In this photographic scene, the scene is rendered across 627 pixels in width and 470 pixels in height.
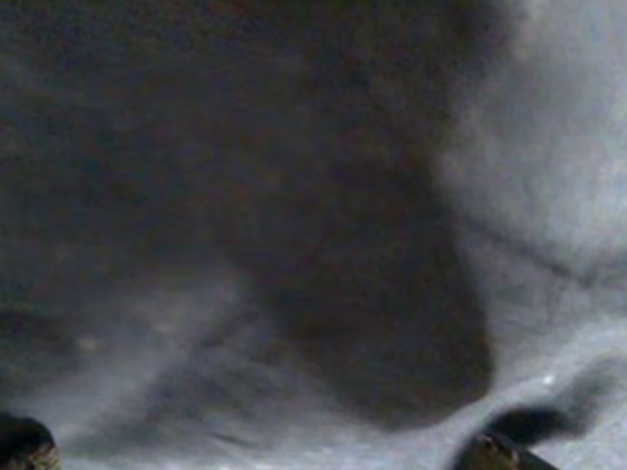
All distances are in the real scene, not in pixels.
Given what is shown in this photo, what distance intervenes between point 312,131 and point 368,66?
0.014m

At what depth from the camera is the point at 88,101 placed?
81 millimetres

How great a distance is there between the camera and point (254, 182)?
9.5 centimetres

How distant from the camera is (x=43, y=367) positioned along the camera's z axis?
3.50 inches

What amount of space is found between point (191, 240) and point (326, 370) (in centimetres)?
3.9

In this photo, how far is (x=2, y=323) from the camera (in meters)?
0.085

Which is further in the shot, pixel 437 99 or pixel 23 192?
pixel 437 99

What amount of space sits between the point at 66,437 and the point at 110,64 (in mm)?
62

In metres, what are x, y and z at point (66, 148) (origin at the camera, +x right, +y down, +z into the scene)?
(-0.037, -0.013, 0.082)

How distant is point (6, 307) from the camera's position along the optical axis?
0.084 meters

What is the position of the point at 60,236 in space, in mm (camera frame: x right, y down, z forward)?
(-39, 0, 85)

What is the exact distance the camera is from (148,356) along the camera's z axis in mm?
96

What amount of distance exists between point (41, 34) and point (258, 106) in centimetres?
3.3

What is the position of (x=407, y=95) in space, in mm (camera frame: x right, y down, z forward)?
(16, -24, 103)

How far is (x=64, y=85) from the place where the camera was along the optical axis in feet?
0.261

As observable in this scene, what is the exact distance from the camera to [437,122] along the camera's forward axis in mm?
107

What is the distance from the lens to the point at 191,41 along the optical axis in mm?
84

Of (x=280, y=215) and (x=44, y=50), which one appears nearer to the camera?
(x=44, y=50)

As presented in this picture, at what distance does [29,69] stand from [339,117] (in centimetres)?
4.9

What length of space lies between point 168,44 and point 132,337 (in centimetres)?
4.7
